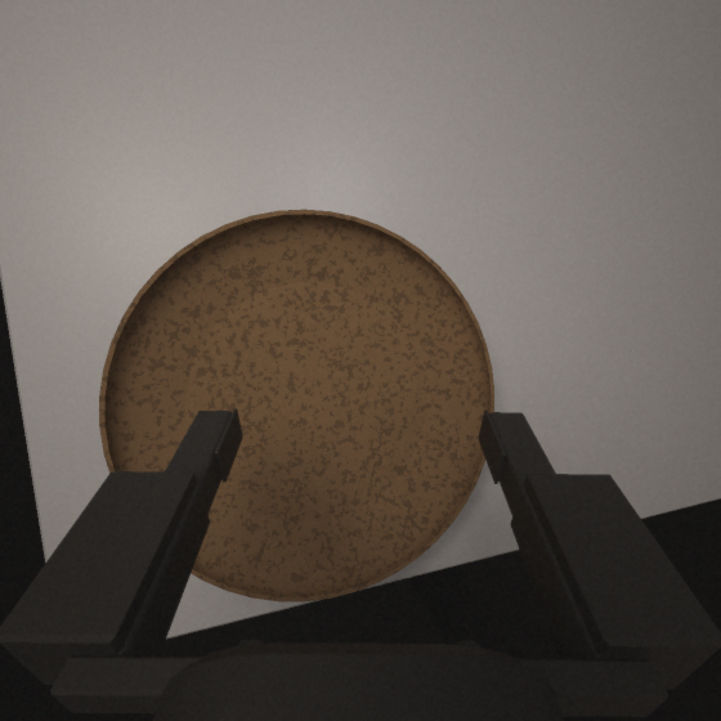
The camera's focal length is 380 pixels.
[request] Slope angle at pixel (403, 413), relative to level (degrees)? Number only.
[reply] 0
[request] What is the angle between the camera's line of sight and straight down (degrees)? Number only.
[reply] 12
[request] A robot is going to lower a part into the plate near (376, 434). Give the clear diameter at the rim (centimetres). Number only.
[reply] 18.5
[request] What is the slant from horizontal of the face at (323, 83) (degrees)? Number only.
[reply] 0
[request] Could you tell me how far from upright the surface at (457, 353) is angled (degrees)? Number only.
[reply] 66
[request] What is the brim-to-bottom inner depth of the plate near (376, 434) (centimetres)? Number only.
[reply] 1.7
